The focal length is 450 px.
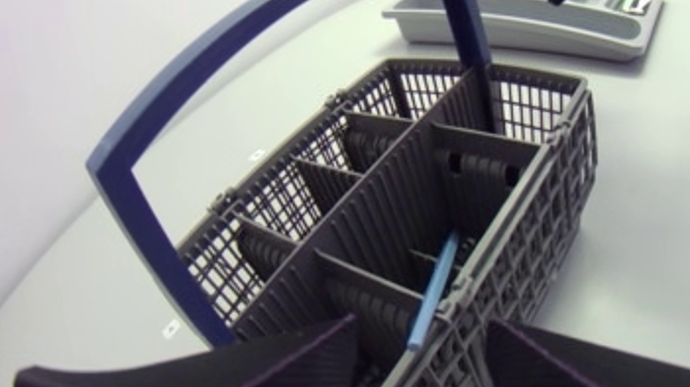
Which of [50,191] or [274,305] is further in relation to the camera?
[50,191]

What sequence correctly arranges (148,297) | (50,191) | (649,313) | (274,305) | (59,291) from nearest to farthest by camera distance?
(274,305), (649,313), (148,297), (59,291), (50,191)

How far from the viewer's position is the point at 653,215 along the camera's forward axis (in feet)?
0.88

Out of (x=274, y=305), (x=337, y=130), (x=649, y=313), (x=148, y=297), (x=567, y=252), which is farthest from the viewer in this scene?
(x=148, y=297)

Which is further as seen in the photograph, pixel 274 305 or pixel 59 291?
pixel 59 291

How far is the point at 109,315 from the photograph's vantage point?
0.40 m

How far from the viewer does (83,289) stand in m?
0.46

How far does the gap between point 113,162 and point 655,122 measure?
0.42 meters

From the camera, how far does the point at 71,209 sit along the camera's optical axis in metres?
0.61

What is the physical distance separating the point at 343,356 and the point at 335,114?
0.21 meters

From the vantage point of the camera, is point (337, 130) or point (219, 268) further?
point (337, 130)

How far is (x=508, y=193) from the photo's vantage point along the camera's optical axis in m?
0.23

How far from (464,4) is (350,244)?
0.488 ft

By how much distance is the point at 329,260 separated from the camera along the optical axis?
0.20 metres

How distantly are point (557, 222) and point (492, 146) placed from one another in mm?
54

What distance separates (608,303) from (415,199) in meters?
0.14

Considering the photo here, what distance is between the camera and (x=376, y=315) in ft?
0.63

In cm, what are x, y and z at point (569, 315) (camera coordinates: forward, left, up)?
(24.1, -13.6, -7.5)

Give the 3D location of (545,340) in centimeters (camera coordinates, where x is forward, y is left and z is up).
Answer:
(7.5, -3.8, -2.8)

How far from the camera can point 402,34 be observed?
2.018 ft

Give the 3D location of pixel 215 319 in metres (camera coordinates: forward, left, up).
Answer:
(0.159, 0.050, -0.046)

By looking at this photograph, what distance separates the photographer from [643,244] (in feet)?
0.83

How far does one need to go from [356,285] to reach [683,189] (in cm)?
26.9
